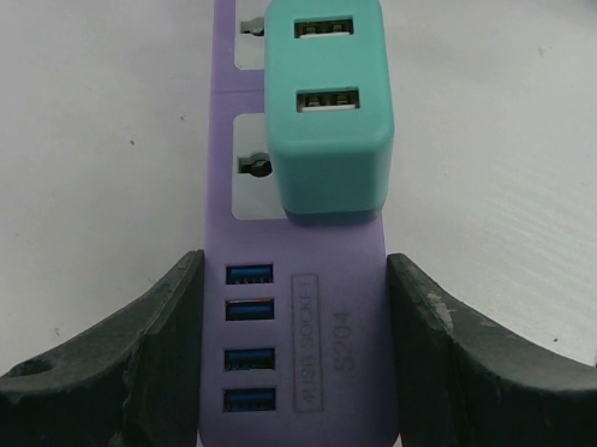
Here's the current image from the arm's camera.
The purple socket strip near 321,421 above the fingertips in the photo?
No
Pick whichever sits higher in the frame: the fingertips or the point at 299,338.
The fingertips
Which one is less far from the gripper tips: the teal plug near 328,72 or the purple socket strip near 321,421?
The purple socket strip
